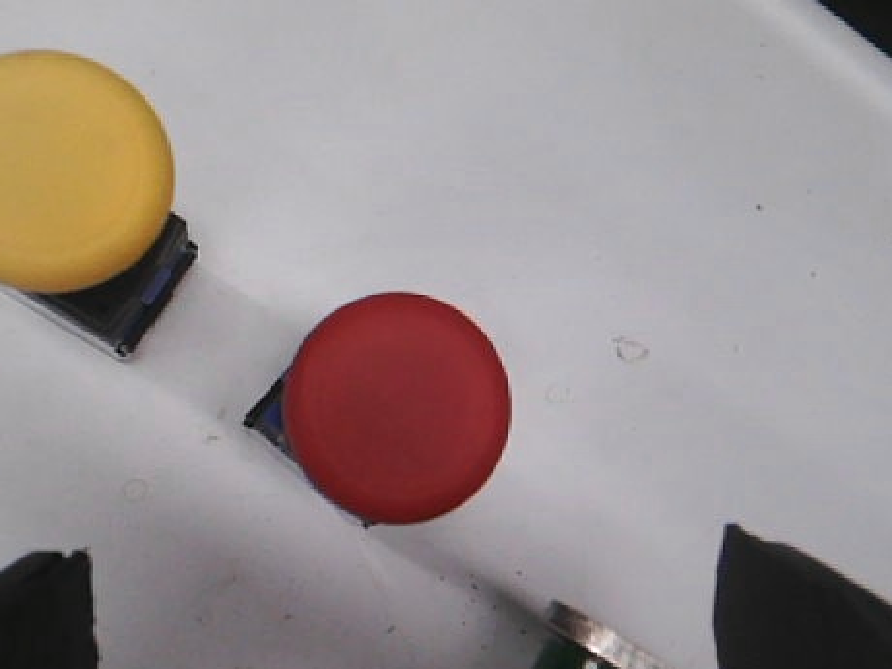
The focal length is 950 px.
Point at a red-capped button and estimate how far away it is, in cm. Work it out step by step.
Pixel: (396, 396)
Edges: (396, 293), (396, 522)
Apparent span = 522 − 293 = 229 px
Actual span ≈ 3.8 cm
Distance = focal length × actual span ÷ apparent span = 950 × 3.8 ÷ 229 = 15.8 cm
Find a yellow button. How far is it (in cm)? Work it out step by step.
Pixel: (43, 154)
Edges: (43, 51), (43, 291)
Apparent span = 291 − 51 = 240 px
Actual span ≈ 3.8 cm
Distance = focal length × actual span ÷ apparent span = 950 × 3.8 ÷ 240 = 15.0 cm
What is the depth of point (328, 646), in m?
0.222
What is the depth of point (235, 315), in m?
0.227
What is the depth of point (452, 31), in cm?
24.7
